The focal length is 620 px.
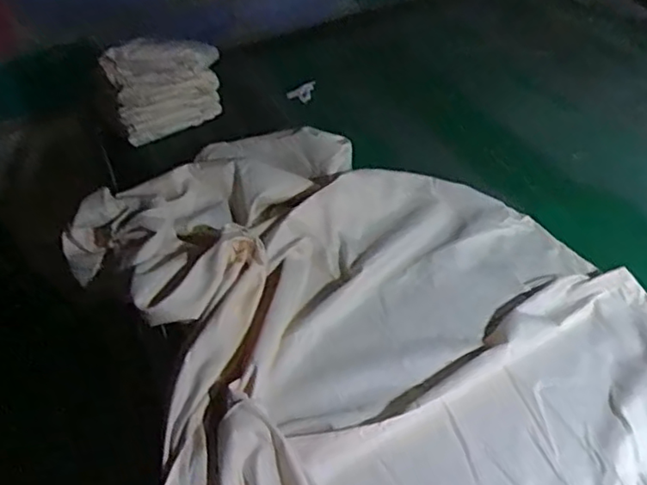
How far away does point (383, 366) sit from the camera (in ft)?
2.614

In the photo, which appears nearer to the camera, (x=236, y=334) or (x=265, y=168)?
(x=236, y=334)

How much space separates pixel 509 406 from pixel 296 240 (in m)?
0.379

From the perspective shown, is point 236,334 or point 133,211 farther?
point 133,211

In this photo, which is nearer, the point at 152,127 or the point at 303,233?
the point at 303,233

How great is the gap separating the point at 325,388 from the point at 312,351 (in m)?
0.070

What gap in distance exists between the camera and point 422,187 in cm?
101.4

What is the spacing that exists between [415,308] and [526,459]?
0.251 metres

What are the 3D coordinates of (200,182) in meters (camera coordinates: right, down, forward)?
(-0.200, -0.097, 1.007)

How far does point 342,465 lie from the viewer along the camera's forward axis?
672 millimetres

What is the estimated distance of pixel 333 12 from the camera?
215.3 centimetres

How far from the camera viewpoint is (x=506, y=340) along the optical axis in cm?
78.3

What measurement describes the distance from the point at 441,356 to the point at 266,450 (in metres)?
0.260

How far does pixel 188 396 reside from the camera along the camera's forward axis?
0.731 m

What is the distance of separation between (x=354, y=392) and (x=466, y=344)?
0.164 meters

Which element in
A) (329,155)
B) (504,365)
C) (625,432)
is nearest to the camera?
(625,432)

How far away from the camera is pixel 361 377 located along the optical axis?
2.569 ft

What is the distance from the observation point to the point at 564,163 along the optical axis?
108.1 centimetres

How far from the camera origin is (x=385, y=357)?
0.810 meters

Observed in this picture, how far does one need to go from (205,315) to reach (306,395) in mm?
174

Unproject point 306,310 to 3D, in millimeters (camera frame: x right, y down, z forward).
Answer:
(-24, 96, 883)

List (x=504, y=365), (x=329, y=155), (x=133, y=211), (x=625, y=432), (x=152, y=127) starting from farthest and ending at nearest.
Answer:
(x=152, y=127)
(x=329, y=155)
(x=133, y=211)
(x=504, y=365)
(x=625, y=432)

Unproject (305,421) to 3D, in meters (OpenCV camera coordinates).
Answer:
(-0.022, 0.210, 0.725)
